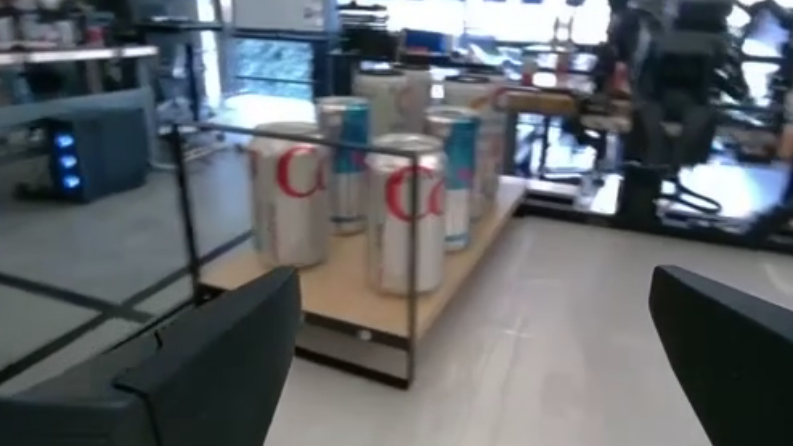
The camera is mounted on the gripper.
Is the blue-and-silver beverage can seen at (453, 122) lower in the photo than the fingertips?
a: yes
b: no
b
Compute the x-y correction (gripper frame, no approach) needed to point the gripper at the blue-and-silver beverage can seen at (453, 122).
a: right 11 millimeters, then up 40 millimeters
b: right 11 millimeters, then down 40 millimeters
b
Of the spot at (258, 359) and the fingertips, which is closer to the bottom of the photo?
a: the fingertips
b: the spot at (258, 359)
b
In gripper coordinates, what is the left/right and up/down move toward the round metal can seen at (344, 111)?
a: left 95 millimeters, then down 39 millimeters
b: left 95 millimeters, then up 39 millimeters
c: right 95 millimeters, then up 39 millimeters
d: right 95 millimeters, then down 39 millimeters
a
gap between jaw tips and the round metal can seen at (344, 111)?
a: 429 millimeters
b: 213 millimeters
a
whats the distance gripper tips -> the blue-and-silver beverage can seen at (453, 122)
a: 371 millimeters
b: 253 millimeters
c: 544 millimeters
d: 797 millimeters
a
